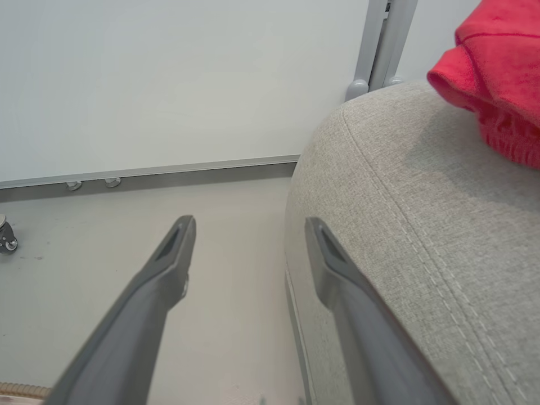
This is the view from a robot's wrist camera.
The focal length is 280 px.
The depth of the spot at pixel [337, 298] is 0.081 m.
The camera's distance to the seat near [414, 225] comes out to 0.167 m.
From where the picture was taken, the spot at pixel [367, 383] is about 0.061 m away.
From the viewpoint of this photo, the spot at pixel [494, 62] is 0.131 m away.
Between the spot at pixel [490, 19] and the spot at pixel [521, 356], the one lying at greater depth is the spot at pixel [490, 19].
Of the two, the spot at pixel [467, 120] and the spot at pixel [214, 290], the farther is the spot at pixel [214, 290].
The spot at pixel [490, 19] and the spot at pixel [337, 298] sit about 0.160 m from each other.
